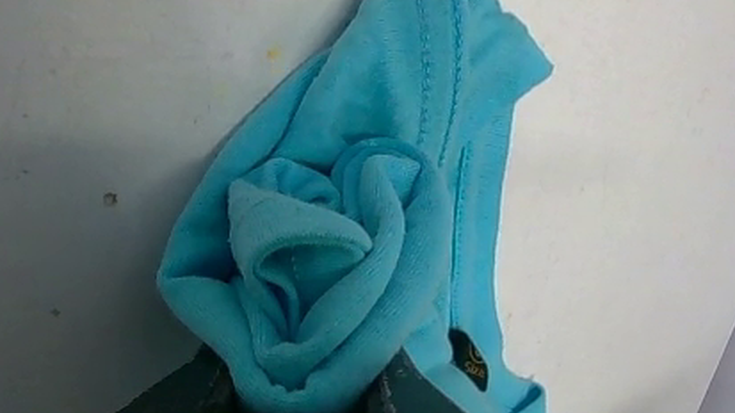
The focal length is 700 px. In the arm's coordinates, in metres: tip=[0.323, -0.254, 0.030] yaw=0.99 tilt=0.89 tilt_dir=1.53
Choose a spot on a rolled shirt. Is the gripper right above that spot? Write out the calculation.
Rolled shirt: at (346, 221)
Going straight down, the gripper lands at: (254, 293)
Offset right in the image ≈ -0.001 m
Offset up in the image ≈ 0.029 m
Image right, in the arm's axes = (cos(yaw), sin(yaw)) = (cos(0.99), sin(0.99)) = (0.549, 0.836)
Image up, in the arm's axes = (-sin(yaw), cos(yaw)) = (-0.836, 0.549)
Move = offset right × image right + offset up × image up = -0.001 × (0.549, 0.836) + 0.029 × (-0.836, 0.549) = (-0.025, 0.015) m
Goal = tip + move = (0.323, -0.254) + (-0.025, 0.015) = (0.298, -0.239) m
Length of the move = √((-0.025)² + 0.015²) = 0.029 m
Lined up (within 0.02 m)? 0.029 ≥ 0.02, so no
